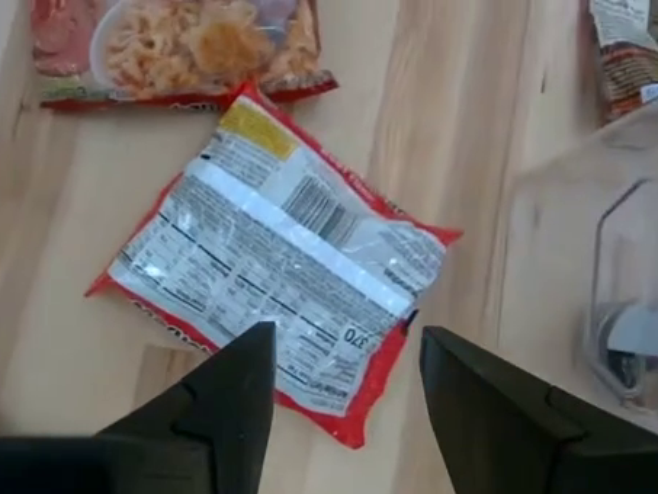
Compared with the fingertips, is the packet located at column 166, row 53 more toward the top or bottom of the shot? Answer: Top
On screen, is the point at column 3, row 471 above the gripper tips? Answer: No
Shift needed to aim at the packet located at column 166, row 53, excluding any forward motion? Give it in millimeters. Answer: Left: 70 millimeters, then up: 69 millimeters
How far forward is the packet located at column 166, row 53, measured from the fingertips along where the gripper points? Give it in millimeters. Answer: Roughly 119 millimeters
